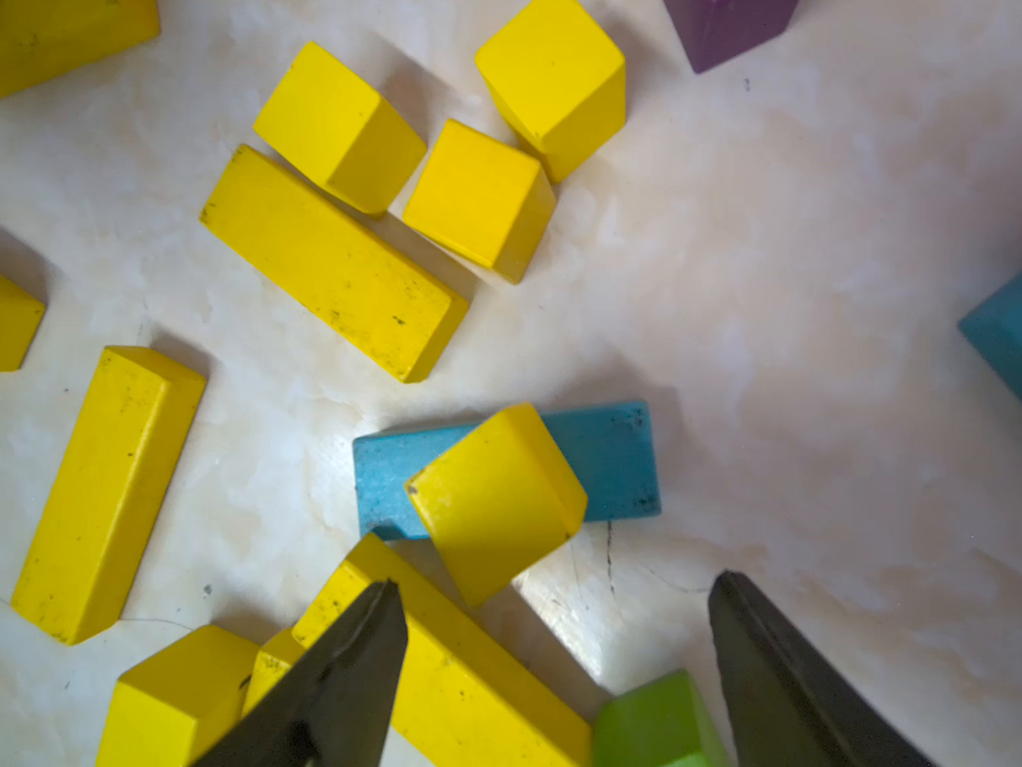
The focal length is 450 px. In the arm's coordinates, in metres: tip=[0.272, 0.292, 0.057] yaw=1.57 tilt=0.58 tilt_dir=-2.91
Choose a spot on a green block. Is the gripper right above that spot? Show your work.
Green block: at (653, 722)
Spot straight below the gripper: (582, 537)
Offset right in the picture ~ 0.021 m
Offset up in the picture ~ -0.040 m
Picture right, in the arm's axes = (cos(yaw), sin(yaw)) = (cos(1.57), sin(1.57)) = (0.001, 1.000)
Picture up, in the arm's axes = (-sin(yaw), cos(yaw)) = (-1.000, 0.001)
Move = offset right * picture right + offset up * picture up = 0.021 * (0.001, 1.000) + (-0.040) * (-1.000, 0.001) = (0.040, 0.021) m
New position = tip + move = (0.272, 0.292) + (0.040, 0.021) = (0.312, 0.313) m
Distance to move = sqrt(0.040**2 + 0.021**2) = 0.045 m
Lined up (within 0.02 m)? 0.045 >= 0.02, so no
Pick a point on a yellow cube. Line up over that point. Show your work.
Yellow cube: at (496, 489)
Spot straight below the gripper: (582, 537)
Offset right in the picture ~ -0.015 m
Offset up in the picture ~ 0.022 m
Picture right, in the arm's axes = (cos(yaw), sin(yaw)) = (cos(1.57), sin(1.57)) = (0.001, 1.000)
Picture up, in the arm's axes = (-sin(yaw), cos(yaw)) = (-1.000, 0.001)
Move = offset right * picture right + offset up * picture up = -0.015 * (0.001, 1.000) + 0.022 * (-1.000, 0.001) = (-0.022, -0.015) m
New position = tip + move = (0.272, 0.292) + (-0.022, -0.015) = (0.250, 0.277) m
Distance to move = sqrt((-0.022)**2 + (-0.015)**2) = 0.027 m
Lined up before the move (within 0.02 m)? 0.027 >= 0.02, so no
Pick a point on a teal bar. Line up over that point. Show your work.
Teal bar: at (613, 450)
Spot straight below the gripper: (582, 537)
Offset right in the picture ~ 0.011 m
Offset up in the picture ~ 0.027 m
Picture right, in the arm's axes = (cos(yaw), sin(yaw)) = (cos(1.57), sin(1.57)) = (0.001, 1.000)
Picture up, in the arm's axes = (-sin(yaw), cos(yaw)) = (-1.000, 0.001)
Move = offset right * picture right + offset up * picture up = 0.011 * (0.001, 1.000) + 0.027 * (-1.000, 0.001) = (-0.027, 0.011) m
New position = tip + move = (0.272, 0.292) + (-0.027, 0.011) = (0.245, 0.303) m
Distance to move = sqrt((-0.027)**2 + 0.011**2) = 0.029 m
Lined up before the move (within 0.02 m)? 0.029 >= 0.02, so no
